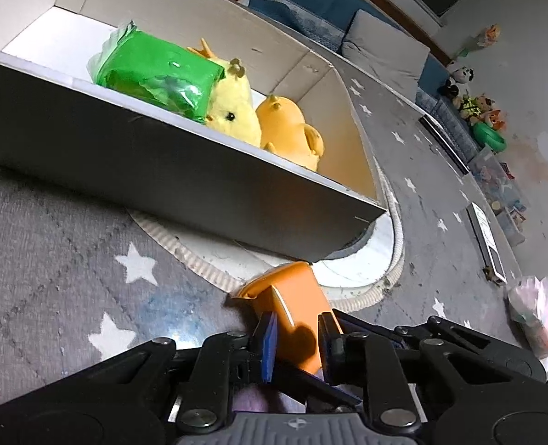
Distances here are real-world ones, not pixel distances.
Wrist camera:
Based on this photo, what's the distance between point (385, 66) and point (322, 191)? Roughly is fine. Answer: approx. 1.99 meters
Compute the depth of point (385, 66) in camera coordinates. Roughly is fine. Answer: approx. 1.82 meters
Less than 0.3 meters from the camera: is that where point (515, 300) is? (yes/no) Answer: no
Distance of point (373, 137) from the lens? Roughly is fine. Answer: approx. 0.44 meters
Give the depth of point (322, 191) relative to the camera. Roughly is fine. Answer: approx. 0.17 meters
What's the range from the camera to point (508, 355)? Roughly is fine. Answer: approx. 0.16 meters
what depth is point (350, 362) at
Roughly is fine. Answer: approx. 0.10 meters
